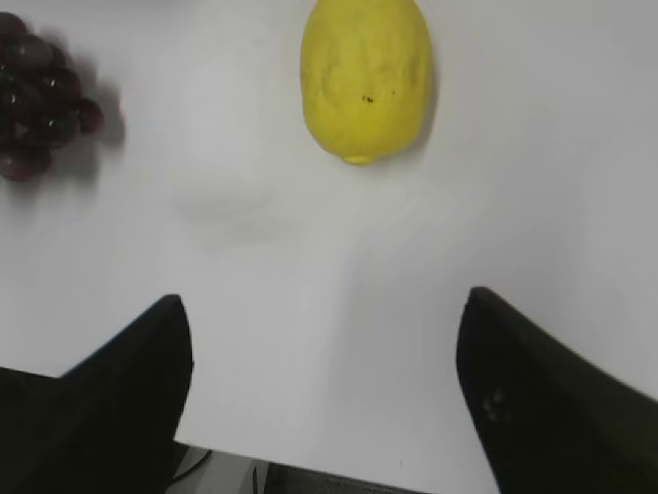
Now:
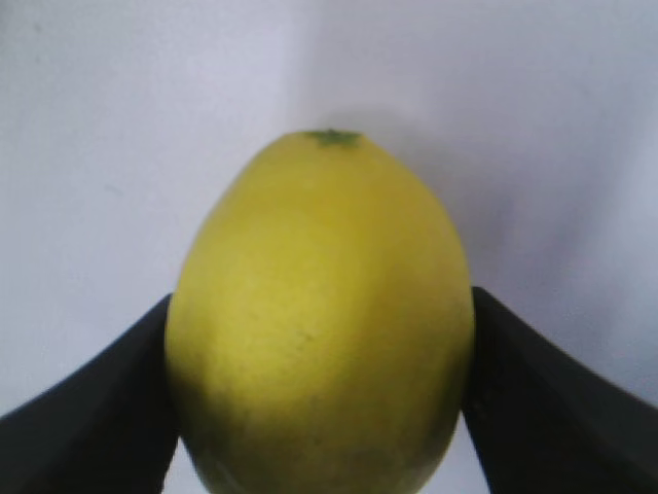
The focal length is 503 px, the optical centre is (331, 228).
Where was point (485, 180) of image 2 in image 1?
[460, 36]
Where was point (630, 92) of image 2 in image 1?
out of view
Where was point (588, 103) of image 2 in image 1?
out of view
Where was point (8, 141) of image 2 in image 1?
[215, 26]
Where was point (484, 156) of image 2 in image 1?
[459, 23]
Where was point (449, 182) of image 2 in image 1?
[441, 38]
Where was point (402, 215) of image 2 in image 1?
out of view
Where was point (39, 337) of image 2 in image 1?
[212, 145]
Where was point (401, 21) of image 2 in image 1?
out of view
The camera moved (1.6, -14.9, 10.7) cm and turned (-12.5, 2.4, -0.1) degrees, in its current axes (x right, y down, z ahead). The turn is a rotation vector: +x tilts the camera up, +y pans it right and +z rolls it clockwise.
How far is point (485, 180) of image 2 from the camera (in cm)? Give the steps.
In image 1: (460, 36)
Lens distortion: small
With the camera's turn undone = (460, 36) rotated by (12.5, -2.4, 0.1) degrees = (452, -100)
Parallax in y = -100 - 180 = -280 px
Pixels from centre = -100 - 228 = -328 px
Depth = (focal length * move down - pixels from centre * move ahead) / parallax = (503 * (-14.9) - (-328) * 10.7) / (-280) = (-7494.7 - (-3509.6)) / (-280) = -3985.1 / (-280) = 14.2 cm
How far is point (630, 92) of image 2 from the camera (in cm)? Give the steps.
In image 1: out of view, so can't triangulate
Estimated depth ~ 13.3 cm
